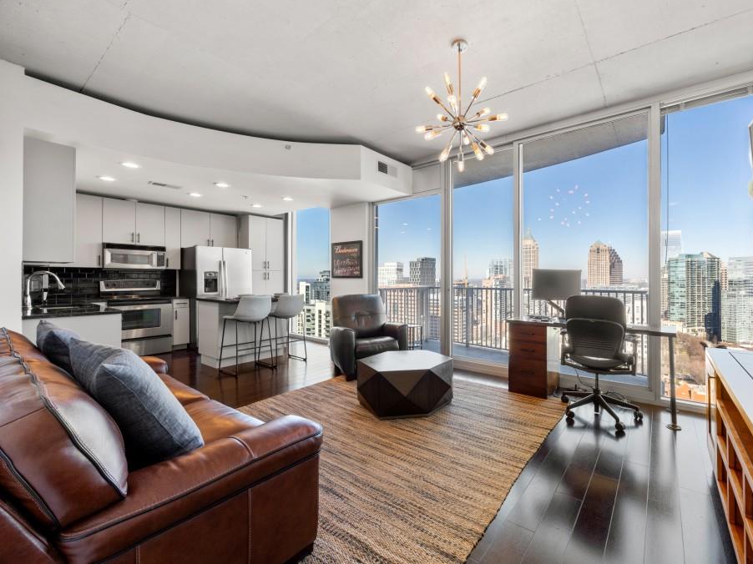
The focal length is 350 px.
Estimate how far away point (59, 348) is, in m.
1.646
